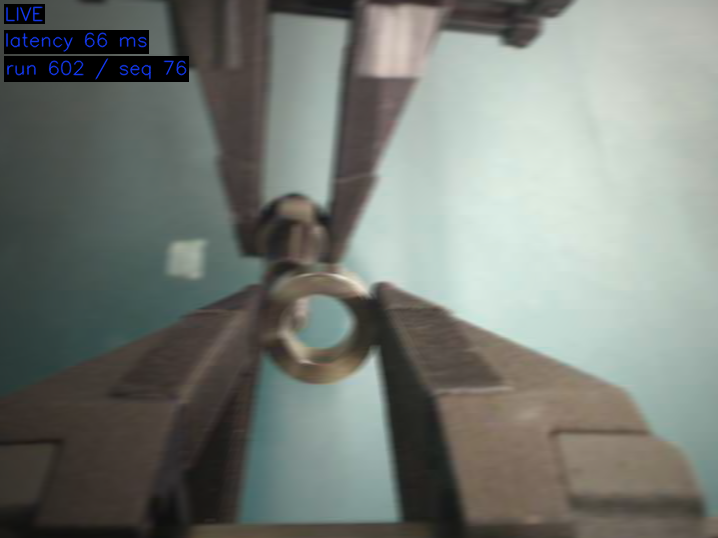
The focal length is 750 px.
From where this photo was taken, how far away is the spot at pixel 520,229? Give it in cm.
30.5 cm

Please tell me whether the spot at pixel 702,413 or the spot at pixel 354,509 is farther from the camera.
the spot at pixel 702,413

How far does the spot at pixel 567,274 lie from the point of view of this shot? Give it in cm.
29.9 cm

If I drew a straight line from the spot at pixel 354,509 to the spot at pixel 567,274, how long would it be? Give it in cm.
12.8 cm

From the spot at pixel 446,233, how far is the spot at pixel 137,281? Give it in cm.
11.8 cm

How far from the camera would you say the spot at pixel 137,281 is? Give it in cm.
25.4 cm

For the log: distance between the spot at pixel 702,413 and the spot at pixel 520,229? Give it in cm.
9.7 cm

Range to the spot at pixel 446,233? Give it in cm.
29.4 cm

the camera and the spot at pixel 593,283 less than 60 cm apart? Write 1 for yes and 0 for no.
1

